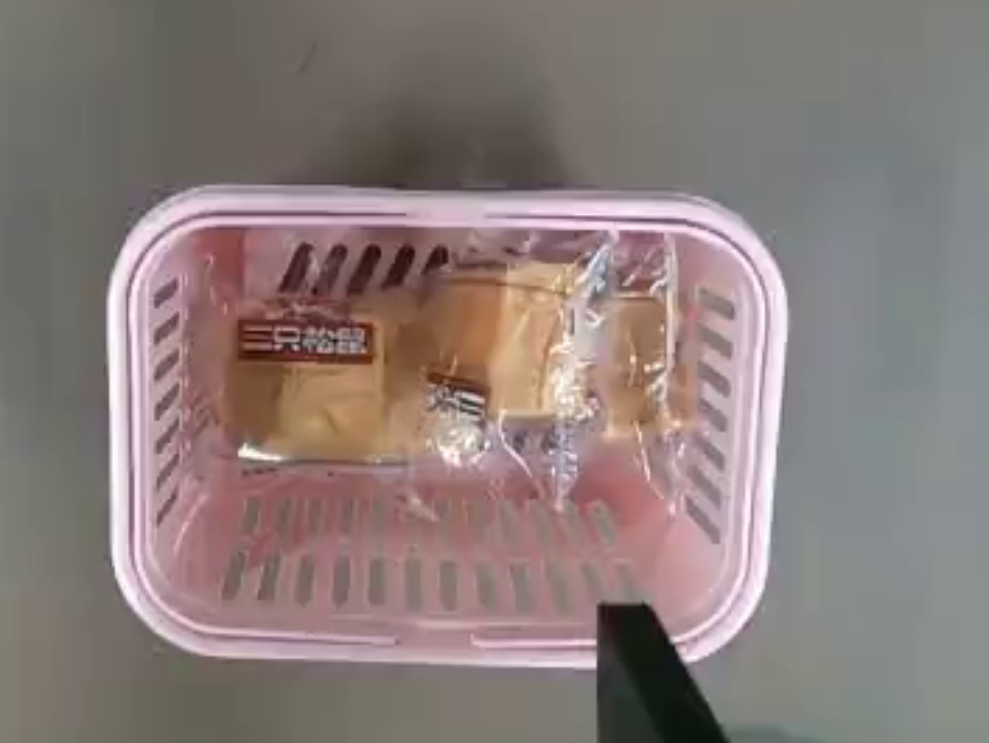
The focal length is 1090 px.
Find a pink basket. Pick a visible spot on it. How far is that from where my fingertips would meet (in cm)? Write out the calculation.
Where the fingertips would meet: pixel (294, 615), depth ≈ 15.6 cm
Pink basket: pixel (303, 564), depth ≈ 51.9 cm
Forward = object depth - fingertip depth = 51.9 - 15.6 = 36.3 cm
Right of the fingertips ≈ -1.5 cm
Down from the fingertips ≈ 10.3 cm
Total distance = sqrt(forward^2 + right^2 + down^2) = sqrt(36.3^2 + (-1.5)^2 + 10.3^2) = 37.8 cm
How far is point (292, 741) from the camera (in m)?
0.631
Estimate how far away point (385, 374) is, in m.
0.508
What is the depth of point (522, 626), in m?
0.475
